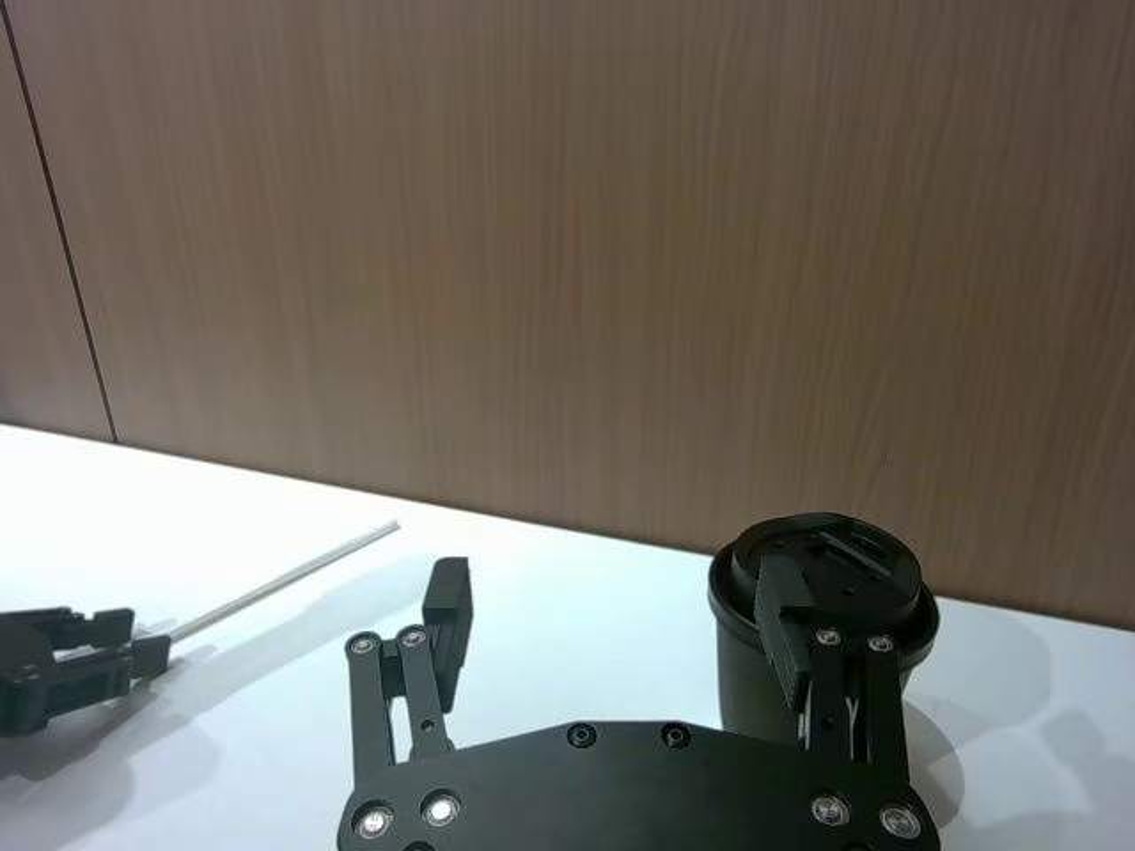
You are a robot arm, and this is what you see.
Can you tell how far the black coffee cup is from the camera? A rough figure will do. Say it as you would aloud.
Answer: Two hundred sixty-six millimetres
